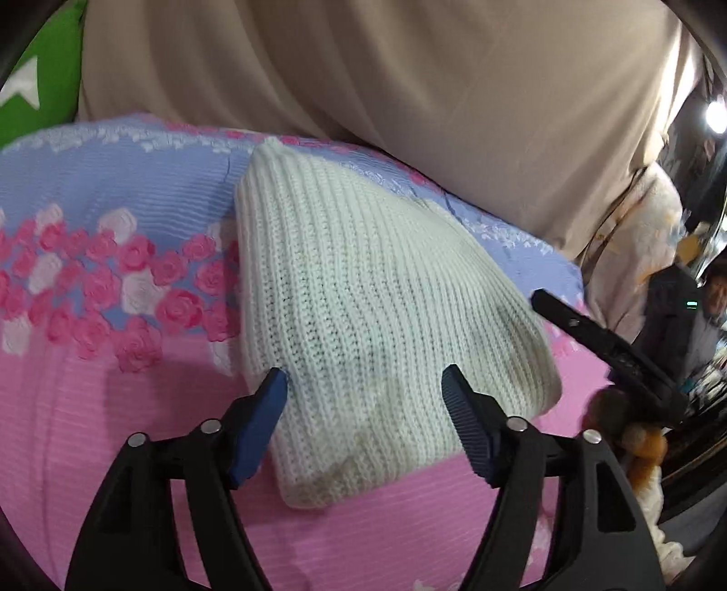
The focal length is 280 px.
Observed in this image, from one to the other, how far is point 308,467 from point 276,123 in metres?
0.44

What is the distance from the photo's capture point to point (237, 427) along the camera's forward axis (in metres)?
0.07

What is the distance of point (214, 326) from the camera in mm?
164

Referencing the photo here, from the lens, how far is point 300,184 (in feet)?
0.54

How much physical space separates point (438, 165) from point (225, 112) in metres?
0.35

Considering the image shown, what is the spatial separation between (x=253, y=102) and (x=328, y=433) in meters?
0.42

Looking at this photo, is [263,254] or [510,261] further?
[510,261]

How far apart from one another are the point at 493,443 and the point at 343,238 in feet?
0.42

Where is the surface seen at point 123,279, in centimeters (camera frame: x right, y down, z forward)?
(-16.6, -1.2, 14.1)

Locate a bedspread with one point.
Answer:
(113, 409)

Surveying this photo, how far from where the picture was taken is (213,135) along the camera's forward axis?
0.860 ft

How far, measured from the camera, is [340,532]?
0.12m

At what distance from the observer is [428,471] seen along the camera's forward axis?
171 millimetres

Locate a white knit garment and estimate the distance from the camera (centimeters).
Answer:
(363, 309), 14.9 centimeters

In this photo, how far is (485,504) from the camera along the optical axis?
16.6 cm

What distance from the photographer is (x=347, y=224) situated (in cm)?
16.2

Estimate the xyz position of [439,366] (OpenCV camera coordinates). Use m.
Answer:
(0.044, 0.040, 0.154)

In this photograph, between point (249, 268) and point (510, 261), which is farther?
point (510, 261)

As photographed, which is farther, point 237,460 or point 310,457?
point 310,457
